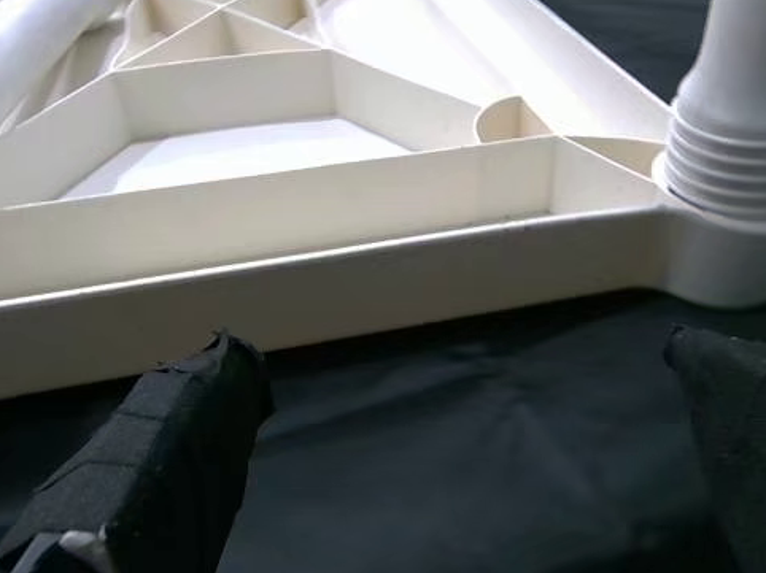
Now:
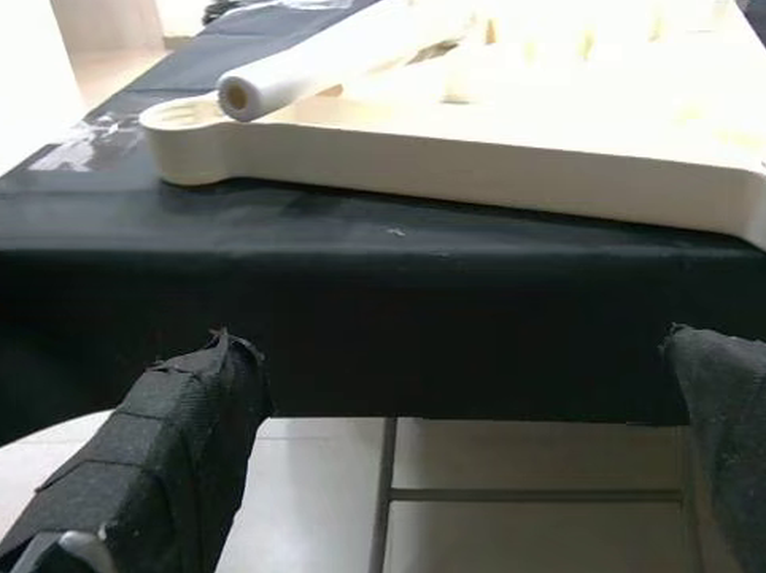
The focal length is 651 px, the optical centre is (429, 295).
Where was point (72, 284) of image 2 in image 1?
out of view
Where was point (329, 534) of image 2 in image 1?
out of view
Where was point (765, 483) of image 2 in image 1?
on the gripper
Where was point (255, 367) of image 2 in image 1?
on the gripper
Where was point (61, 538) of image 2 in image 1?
on the gripper
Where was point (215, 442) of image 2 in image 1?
on the gripper
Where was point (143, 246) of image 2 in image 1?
out of view
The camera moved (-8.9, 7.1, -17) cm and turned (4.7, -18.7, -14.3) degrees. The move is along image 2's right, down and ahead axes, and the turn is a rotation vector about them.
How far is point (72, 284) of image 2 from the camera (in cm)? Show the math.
In image 1: out of view, so can't triangulate
Depth by eye: about 29.0 cm
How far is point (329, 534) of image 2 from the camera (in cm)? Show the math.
In image 1: out of view, so can't triangulate
Depth by eye: about 94.8 cm
